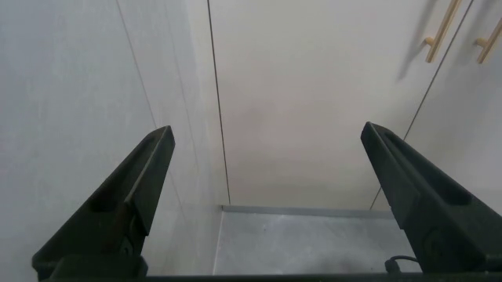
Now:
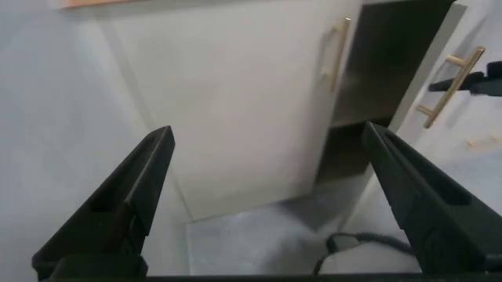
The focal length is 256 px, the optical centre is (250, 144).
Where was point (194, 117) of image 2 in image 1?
[261, 64]
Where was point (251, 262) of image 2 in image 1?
[284, 271]
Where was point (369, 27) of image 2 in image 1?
out of view
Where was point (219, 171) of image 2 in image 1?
[272, 146]
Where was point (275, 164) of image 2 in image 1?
[337, 153]
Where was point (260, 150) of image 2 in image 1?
[324, 130]
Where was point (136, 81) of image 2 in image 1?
[213, 0]
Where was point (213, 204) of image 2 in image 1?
[256, 191]
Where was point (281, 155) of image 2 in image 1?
[346, 143]
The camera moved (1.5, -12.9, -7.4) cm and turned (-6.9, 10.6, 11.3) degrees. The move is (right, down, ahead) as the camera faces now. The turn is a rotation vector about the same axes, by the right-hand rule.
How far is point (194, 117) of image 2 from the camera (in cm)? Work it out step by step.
Match in image 1: (261, 64)
Lens distortion: small
Without the rotation = (261, 64) rotated by (6.9, -10.6, -11.3) degrees = (193, 31)
Disparity in y = 31 - 117 = -86 px
Pixels from centre = 31 - 144 = -113 px
Depth = (focal length × move down - pixels from centre × move ahead) / disparity = (256 × (-12.9) - (-113) × (-7.4)) / (-86) = (-3302.4 - 836.2) / (-86) = -4138.6 / (-86) = 48.1 cm
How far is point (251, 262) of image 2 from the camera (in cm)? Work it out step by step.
Match in image 1: (284, 271)
Lens distortion: small
Without the rotation = (284, 271) rotated by (6.9, -10.6, -11.3) degrees = (256, 229)
Disparity in y = 229 - 262 = -33 px
Pixels from centre = 229 - 144 = 85 px
Depth = (focal length × move down - pixels from centre × move ahead) / disparity = (256 × (-12.9) - 85 × (-7.4)) / (-33) = (-3302.4 - (-629)) / (-33) = -2673.4 / (-33) = 81.0 cm
